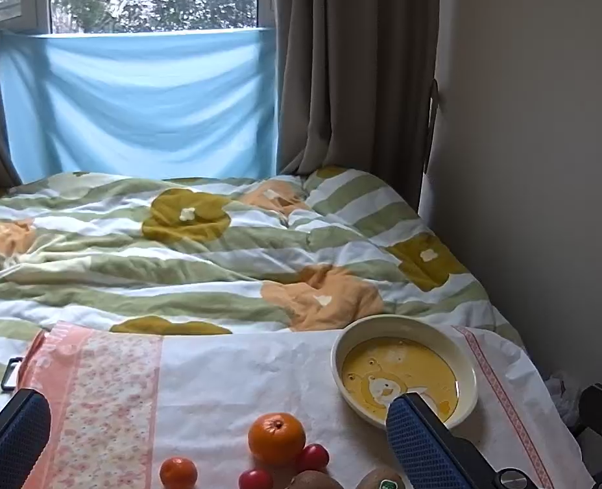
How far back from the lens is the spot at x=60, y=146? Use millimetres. I'd estimate 1414 mm.
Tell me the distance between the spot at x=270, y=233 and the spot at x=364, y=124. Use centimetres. Straight line: 64.3 cm.
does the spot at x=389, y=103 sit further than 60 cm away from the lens Yep
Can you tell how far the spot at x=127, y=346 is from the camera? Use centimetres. Depth: 47.9 cm.
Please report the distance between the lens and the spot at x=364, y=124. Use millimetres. Somewhere near 1413 mm.
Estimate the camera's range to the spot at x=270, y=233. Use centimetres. The spot at x=270, y=233 sits about 103.3 cm away.
